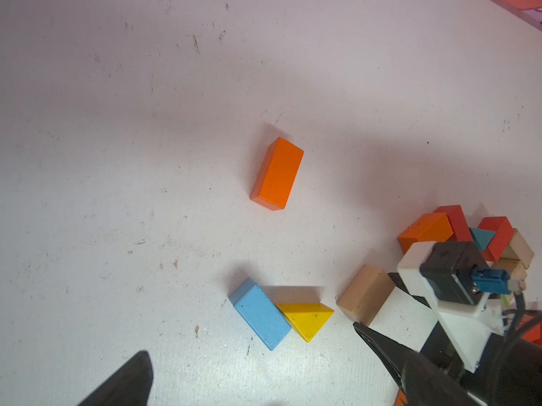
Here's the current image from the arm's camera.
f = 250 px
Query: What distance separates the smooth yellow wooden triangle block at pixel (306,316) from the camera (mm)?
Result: 249 millimeters from the camera.
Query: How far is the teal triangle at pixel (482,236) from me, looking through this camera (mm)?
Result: Approximately 343 millimeters.
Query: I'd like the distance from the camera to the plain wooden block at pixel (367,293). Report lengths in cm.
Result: 27.6 centimeters, roughly.
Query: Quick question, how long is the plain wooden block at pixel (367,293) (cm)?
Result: Around 6.3 centimeters, longest side.
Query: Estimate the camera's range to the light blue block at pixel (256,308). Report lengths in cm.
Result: Approximately 23.2 centimeters.
